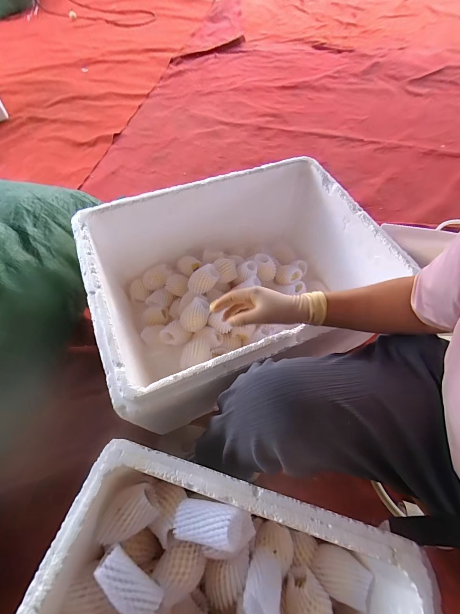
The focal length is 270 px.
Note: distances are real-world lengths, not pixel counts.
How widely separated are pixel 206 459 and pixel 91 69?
2.151 meters

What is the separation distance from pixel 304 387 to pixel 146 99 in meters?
1.764

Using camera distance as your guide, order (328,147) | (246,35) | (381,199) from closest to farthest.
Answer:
1. (381,199)
2. (328,147)
3. (246,35)

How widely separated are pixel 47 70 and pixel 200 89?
898 millimetres

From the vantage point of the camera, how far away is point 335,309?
385 millimetres

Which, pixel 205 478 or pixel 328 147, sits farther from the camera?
pixel 328 147

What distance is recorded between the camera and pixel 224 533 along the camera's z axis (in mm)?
325

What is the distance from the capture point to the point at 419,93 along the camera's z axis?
170.4cm

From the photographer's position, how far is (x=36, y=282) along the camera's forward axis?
0.587 m

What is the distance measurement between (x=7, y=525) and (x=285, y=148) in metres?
1.596

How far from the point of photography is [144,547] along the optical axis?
392mm

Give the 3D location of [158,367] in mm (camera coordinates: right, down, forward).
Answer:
(-207, 177, 793)

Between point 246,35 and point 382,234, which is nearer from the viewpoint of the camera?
point 382,234

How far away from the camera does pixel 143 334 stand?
691 millimetres

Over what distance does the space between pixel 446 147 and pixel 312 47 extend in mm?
1502

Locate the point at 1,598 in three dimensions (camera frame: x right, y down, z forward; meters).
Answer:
(-0.442, 0.564, 0.525)

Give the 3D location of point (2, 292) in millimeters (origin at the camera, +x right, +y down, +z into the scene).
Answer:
(-429, -27, 523)

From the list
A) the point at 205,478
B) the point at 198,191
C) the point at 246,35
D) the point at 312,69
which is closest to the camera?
the point at 205,478

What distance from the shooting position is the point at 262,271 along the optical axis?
75.3cm

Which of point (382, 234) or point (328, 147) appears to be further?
point (328, 147)

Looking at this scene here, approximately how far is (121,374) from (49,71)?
83.02 inches

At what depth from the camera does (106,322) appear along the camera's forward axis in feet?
1.455

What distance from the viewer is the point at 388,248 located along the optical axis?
559mm
